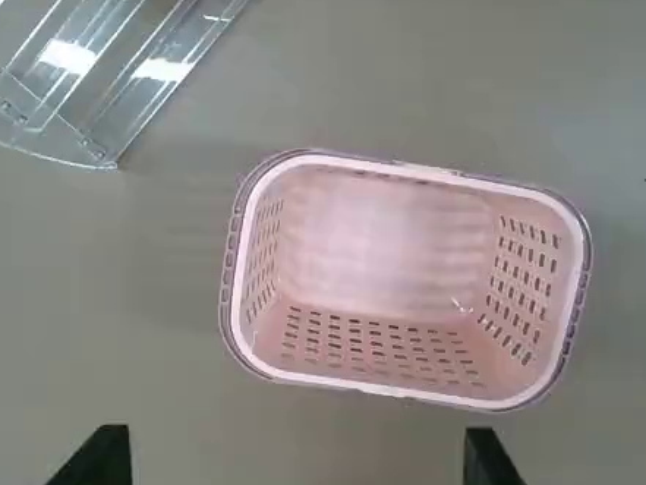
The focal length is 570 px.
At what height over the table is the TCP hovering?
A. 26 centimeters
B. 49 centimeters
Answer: B
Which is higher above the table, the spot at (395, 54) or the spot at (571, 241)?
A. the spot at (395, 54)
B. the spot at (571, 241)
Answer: B
